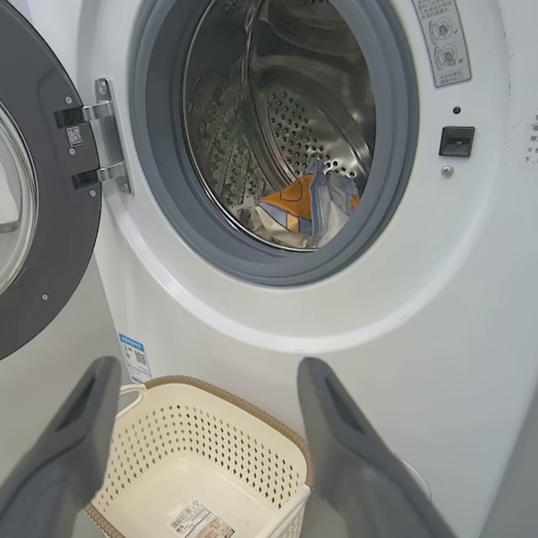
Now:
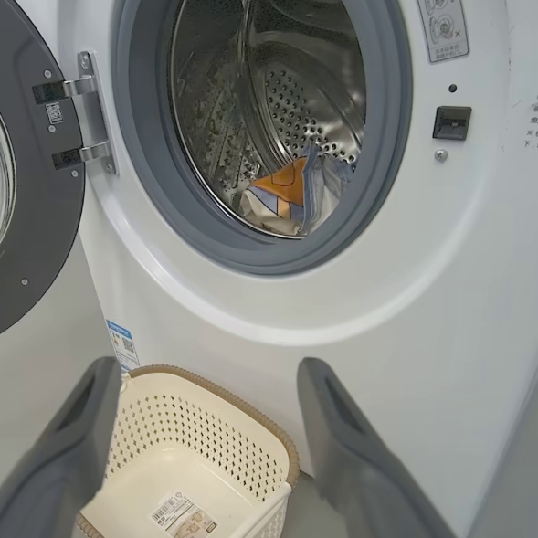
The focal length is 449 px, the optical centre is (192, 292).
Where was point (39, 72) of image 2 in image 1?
[60, 98]
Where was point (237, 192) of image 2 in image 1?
[244, 208]
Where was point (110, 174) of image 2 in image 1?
[126, 193]
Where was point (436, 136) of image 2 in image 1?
[442, 154]
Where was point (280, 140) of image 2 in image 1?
[282, 158]
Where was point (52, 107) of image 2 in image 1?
[72, 131]
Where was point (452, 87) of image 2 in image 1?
[456, 109]
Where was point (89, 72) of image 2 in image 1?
[106, 98]
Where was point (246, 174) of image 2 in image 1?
[251, 191]
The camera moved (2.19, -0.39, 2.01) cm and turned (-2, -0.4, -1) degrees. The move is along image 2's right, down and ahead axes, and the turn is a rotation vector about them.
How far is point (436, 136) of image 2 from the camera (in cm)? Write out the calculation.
In image 1: (442, 154)
Lens distortion: small
Without the rotation = (442, 154) rotated by (2, 0.4, 1) degrees = (452, 141)
Shift in x = 452 − 436 = 16 px
Pixels from centre = 452 − 192 = 260 px
Depth = (focal length × move right − pixels from centre × move ahead) / shift = (449 × 2.19 − 260 × 2.01) / 16 = (983.31 − 522.6) / 16 = 460.71 / 16 = 28.8 cm
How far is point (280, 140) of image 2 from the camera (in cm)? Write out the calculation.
In image 1: (282, 158)
Lens distortion: small
Without the rotation = (282, 158) rotated by (2, 0.4, 1) degrees = (289, 142)
Shift in x = 289 − 280 = 9 px, too small to triangulate
Estimated depth ≈ 64.2 cm
